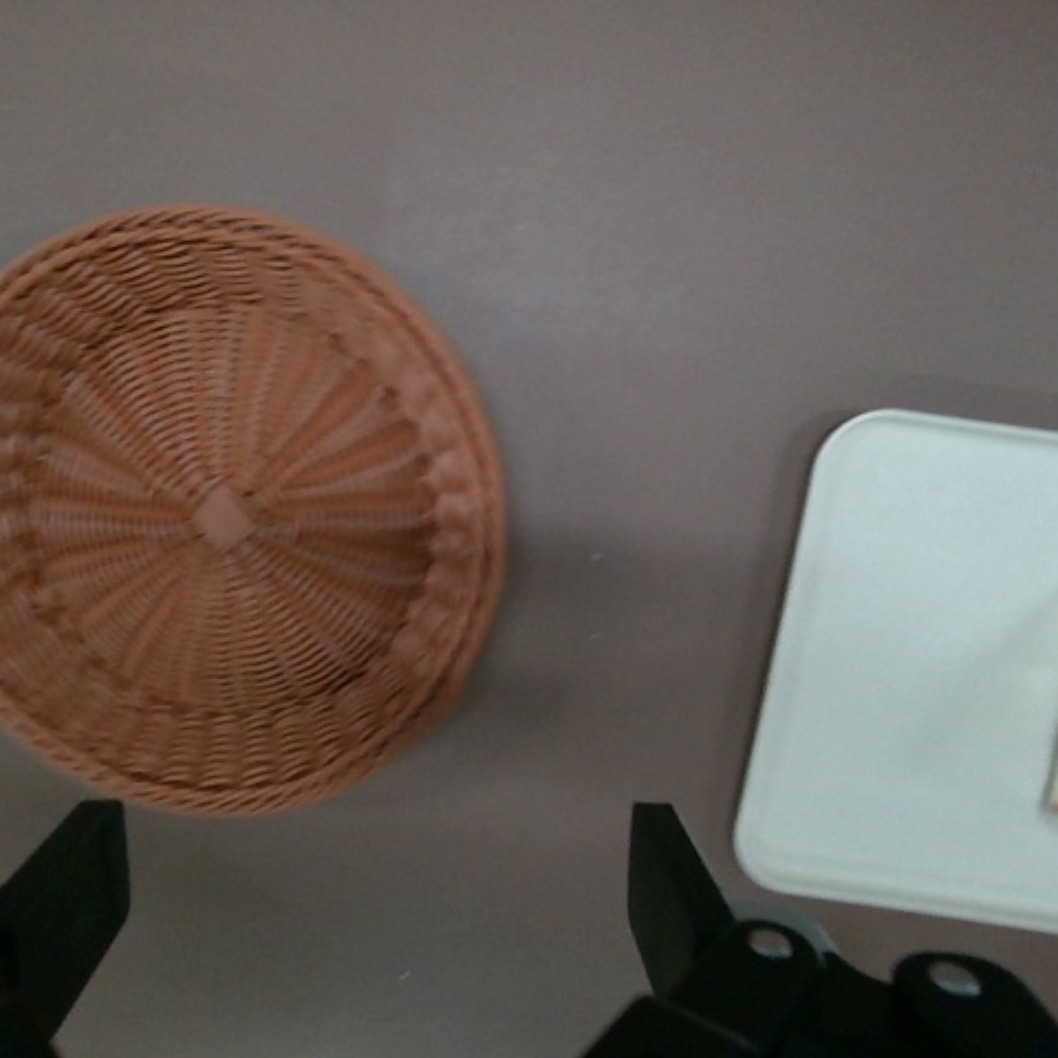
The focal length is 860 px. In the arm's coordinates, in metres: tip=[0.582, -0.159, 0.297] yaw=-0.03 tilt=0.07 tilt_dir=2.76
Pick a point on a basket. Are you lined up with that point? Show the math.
Basket: pixel (206, 505)
Going straight down, the gripper lands at: (454, 572)
Gap right in the picture ≈ -0.131 m
Gap up in the picture ≈ 0.031 m
Picture right, in the arm's axes = (cos(yaw), sin(yaw)) = (cos(-0.03), sin(-0.03)) = (1.000, -0.030)
Picture up, in the arm's axes = (-sin(yaw), cos(yaw)) = (0.030, 1.000)
Move = gap right · picture right + gap up · picture up = -0.131 · (1.000, -0.030) + 0.031 · (0.030, 1.000) = (-0.130, 0.035) m
Goal = tip + move = (0.582, -0.159) + (-0.130, 0.035) = (0.452, -0.124) m
Distance to move = √((-0.130)² + 0.035²) = 0.135 m
Lined up (within 0.02 m)? 0.135 ≥ 0.02, so no
